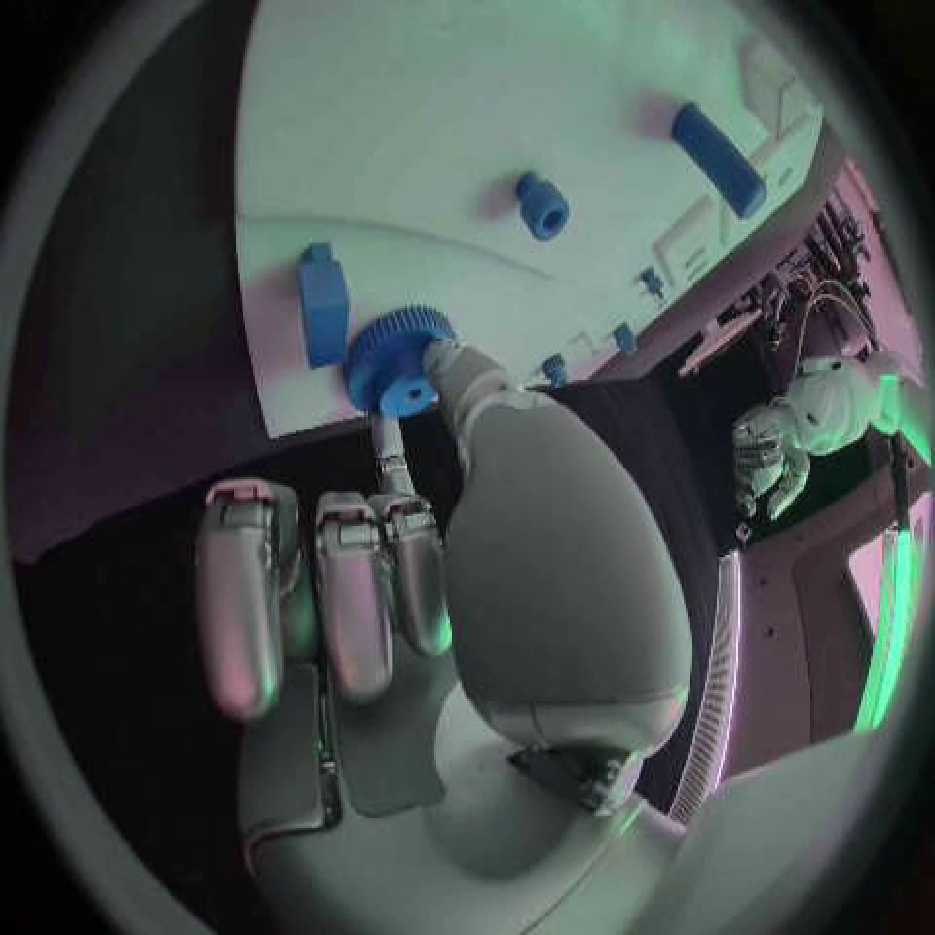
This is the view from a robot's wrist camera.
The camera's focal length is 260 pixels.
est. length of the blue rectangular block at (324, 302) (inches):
1.2
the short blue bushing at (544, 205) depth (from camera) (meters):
0.057
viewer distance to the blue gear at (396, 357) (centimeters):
11.3
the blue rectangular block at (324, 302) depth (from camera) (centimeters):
5.7
